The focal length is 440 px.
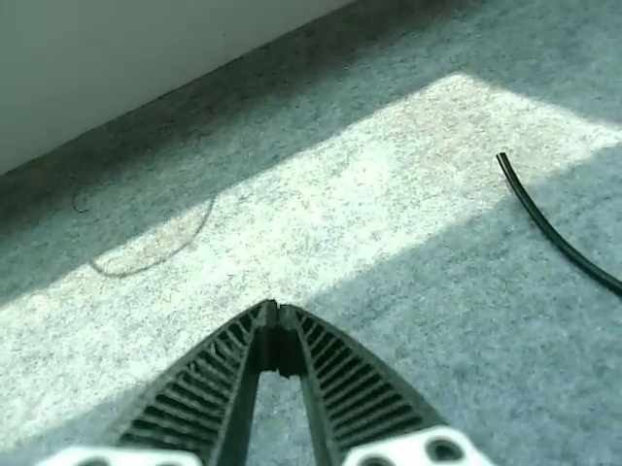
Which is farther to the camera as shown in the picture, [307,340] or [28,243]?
[28,243]

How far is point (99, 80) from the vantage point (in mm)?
369

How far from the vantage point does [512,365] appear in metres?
0.165

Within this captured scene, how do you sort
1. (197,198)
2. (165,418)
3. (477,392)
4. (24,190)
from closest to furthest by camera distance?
(165,418)
(477,392)
(197,198)
(24,190)

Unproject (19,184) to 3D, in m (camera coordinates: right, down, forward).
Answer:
(-0.253, -0.041, 0.369)

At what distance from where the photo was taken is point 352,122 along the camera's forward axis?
0.290 meters

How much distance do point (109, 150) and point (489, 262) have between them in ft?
1.011

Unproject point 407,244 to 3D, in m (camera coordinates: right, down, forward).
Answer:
(0.042, 0.005, 0.214)

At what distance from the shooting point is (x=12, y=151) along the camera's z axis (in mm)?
379

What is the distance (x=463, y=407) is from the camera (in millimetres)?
161

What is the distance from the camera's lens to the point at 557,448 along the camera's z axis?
0.145 m

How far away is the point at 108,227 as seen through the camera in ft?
0.968

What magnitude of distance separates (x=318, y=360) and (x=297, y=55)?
1.059ft

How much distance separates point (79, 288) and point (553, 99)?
29.8 centimetres

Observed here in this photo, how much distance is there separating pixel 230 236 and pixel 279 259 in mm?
40

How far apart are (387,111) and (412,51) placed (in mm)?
70

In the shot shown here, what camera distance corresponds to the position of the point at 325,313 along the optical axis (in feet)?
0.667

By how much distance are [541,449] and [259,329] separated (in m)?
0.106

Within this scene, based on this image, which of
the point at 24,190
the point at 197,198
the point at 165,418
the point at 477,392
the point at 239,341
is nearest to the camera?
the point at 165,418

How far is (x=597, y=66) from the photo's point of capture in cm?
25.6

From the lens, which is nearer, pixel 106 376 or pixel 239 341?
pixel 239 341

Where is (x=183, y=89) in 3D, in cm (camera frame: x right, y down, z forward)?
(-12.3, -12.8, 39.2)

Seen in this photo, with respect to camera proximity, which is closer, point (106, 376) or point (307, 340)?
point (307, 340)
